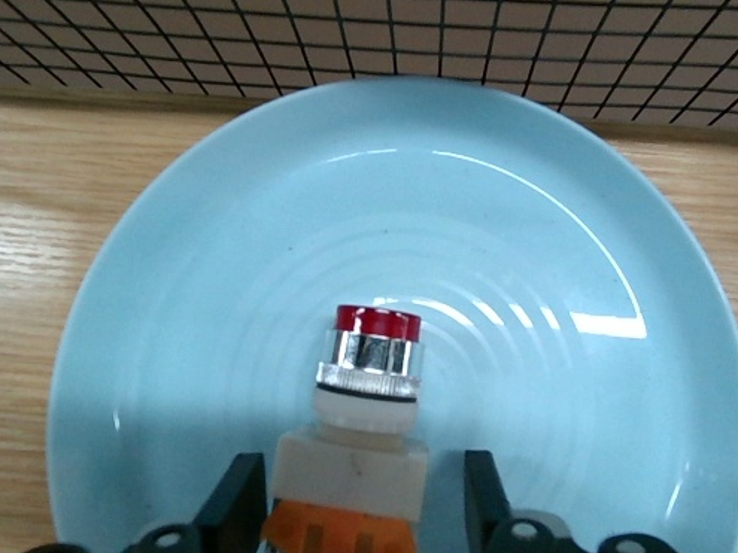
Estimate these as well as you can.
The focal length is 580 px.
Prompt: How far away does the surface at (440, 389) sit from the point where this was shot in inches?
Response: It's roughly 6.6 inches from the lens.

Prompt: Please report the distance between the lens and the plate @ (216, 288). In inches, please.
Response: The camera is 6.9 inches from the plate @ (216, 288).

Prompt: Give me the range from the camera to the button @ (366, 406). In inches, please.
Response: Estimated at 5.7 inches.

